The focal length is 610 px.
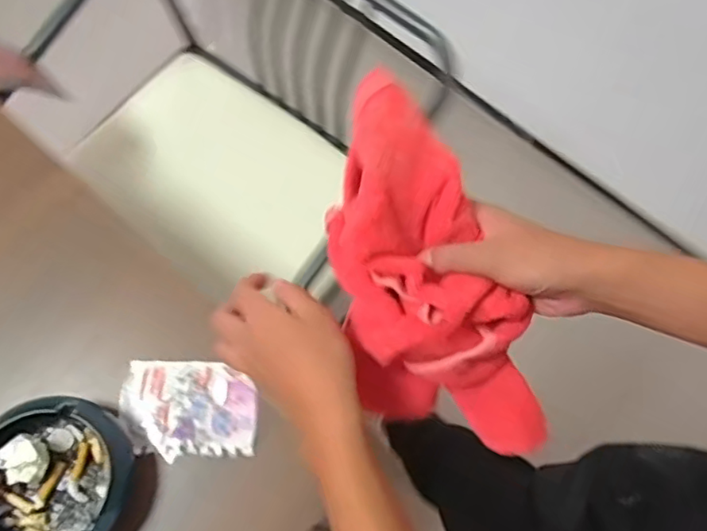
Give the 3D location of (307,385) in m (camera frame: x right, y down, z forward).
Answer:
(-0.030, 0.079, 0.395)

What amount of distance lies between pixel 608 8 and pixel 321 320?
1.285ft

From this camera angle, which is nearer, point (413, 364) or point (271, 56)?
point (413, 364)

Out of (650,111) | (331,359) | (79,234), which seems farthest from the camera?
(79,234)

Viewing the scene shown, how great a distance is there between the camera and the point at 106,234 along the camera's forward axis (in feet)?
2.459

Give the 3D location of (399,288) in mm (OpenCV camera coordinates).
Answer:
(32, 15, 413)

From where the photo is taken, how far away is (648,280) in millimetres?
398

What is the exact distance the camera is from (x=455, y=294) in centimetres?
41.4

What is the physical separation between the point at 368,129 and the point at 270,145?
1.978 feet

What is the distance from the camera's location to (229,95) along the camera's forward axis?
0.992 m

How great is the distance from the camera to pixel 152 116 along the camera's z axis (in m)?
0.975

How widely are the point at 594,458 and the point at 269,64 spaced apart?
31.31 inches

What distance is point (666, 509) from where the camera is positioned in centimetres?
43.9

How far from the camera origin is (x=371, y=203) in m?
0.401

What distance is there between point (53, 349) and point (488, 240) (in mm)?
515

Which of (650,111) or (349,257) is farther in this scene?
(650,111)

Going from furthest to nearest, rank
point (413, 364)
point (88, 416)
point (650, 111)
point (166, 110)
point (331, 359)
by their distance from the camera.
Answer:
point (166, 110) > point (650, 111) > point (88, 416) > point (413, 364) > point (331, 359)

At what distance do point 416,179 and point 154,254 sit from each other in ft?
1.510

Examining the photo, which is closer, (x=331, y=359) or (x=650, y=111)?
(x=331, y=359)

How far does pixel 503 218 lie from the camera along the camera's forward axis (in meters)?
0.446

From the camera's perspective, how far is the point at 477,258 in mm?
425

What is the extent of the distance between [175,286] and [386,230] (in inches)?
17.58

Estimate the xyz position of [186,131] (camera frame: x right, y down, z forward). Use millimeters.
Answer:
(-270, -216, 978)
